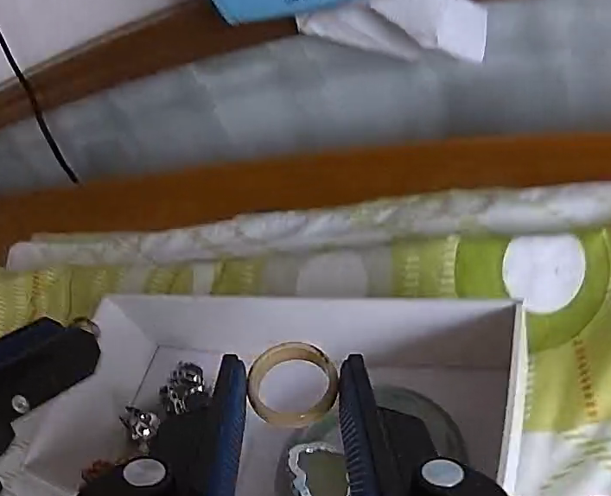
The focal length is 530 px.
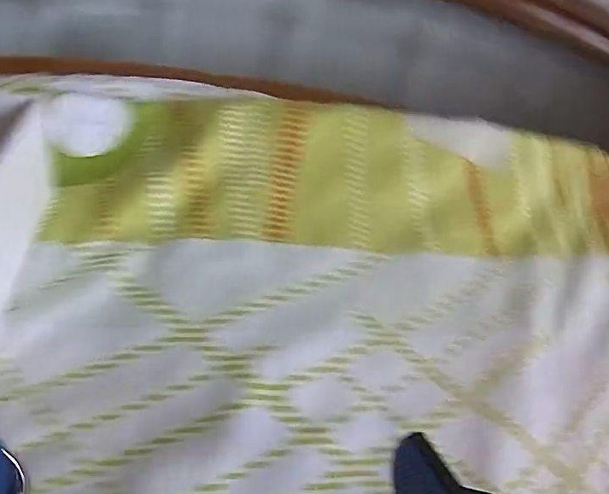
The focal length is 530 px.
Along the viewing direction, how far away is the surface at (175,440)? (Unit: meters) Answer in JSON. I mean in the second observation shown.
{"estimate_m": 0.132}

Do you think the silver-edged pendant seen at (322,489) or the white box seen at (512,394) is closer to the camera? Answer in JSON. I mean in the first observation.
{"estimate": "white box"}

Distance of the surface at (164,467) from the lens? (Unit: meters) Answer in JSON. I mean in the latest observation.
{"estimate_m": 0.125}

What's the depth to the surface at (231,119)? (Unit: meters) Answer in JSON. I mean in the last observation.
{"estimate_m": 0.217}

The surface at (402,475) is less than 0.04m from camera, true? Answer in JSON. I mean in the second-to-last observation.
{"estimate": false}

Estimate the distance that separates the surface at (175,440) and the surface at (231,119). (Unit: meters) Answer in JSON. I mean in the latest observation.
{"estimate_m": 0.137}

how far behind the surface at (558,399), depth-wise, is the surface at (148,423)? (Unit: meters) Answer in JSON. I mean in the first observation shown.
{"estimate_m": 0.043}

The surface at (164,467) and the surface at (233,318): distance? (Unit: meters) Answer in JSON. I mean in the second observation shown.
{"estimate_m": 0.056}

